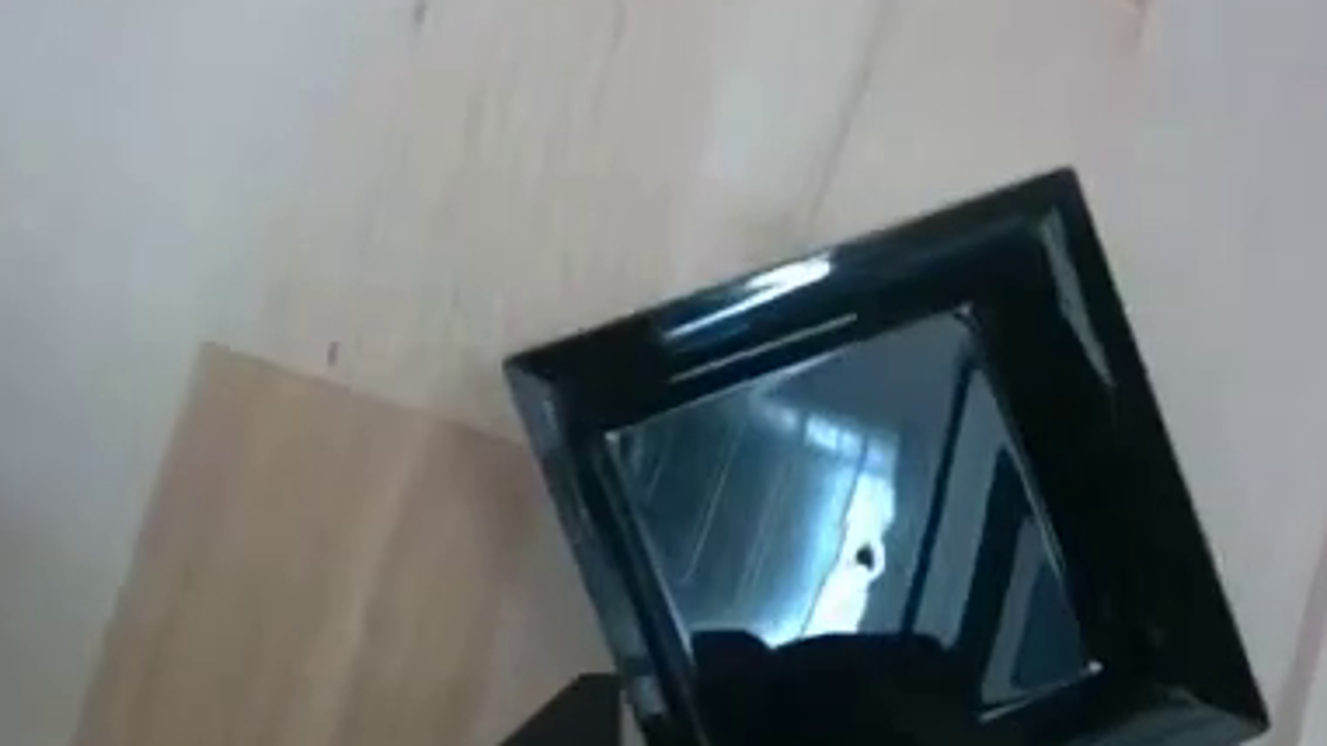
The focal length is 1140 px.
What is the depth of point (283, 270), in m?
0.118
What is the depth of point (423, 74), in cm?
12.1
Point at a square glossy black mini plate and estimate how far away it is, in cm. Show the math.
Location: (855, 437)
Edges: (621, 666), (1176, 469)
Apparent size = √((1176 - 621)² + (666 - 469)²) = 589 px
Physical size ≈ 5.7 cm
Distance = focal length · physical size / apparent size = 1140 · 5.7 / 589 = 11.0 cm
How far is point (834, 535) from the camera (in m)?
0.113
